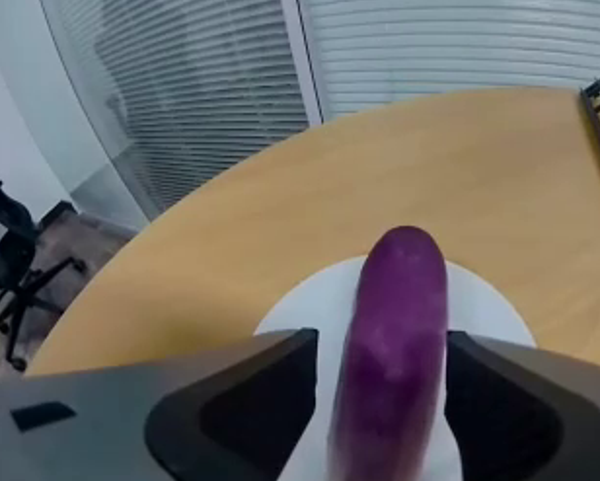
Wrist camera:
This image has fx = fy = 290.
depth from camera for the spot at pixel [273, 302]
206 mm
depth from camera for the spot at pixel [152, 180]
1239 mm
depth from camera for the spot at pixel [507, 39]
325 mm
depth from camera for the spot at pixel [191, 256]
264 mm
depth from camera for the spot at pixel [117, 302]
248 mm
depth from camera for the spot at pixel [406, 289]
108 mm
